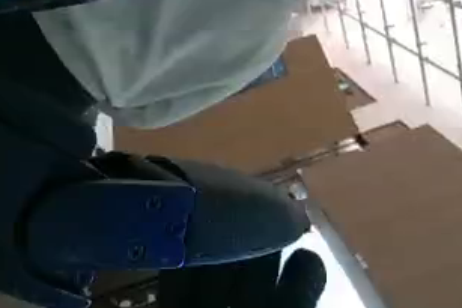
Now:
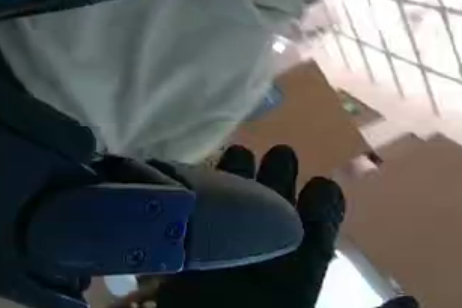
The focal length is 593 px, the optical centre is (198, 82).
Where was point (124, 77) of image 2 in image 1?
[141, 35]
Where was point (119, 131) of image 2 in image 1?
[129, 88]
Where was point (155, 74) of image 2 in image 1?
[173, 36]
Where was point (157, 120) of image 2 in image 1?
[168, 82]
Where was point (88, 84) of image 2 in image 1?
[105, 38]
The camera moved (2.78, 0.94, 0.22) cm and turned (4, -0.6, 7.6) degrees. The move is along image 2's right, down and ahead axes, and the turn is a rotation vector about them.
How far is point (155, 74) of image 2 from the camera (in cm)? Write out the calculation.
Same point in image 1: (173, 36)
Lens distortion: small
With the camera's turn undone = (173, 36) rotated by (-4, 0.6, -7.6) degrees = (176, 81)
Shift in x = 176 - 155 = 21 px
Pixels from centre = 176 - 198 = -22 px
Depth = (focal length × move right - pixels from centre × move ahead) / shift = (593 × 2.78 - (-22) × 0.22) / 21 = (1648.54 - (-4.84)) / 21 = 1653.38 / 21 = 78.7 cm
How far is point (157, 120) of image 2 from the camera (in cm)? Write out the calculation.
Same point in image 1: (168, 82)
Lens distortion: small
With the camera's turn undone = (168, 82) rotated by (-4, 0.6, -7.6) degrees = (177, 127)
Shift in x = 177 - 157 = 20 px
Pixels from centre = 177 - 198 = -21 px
Depth = (focal length × move right - pixels from centre × move ahead) / shift = (593 × 2.78 - (-21) × 0.22) / 20 = (1648.54 - (-4.62)) / 20 = 1653.16 / 20 = 82.7 cm
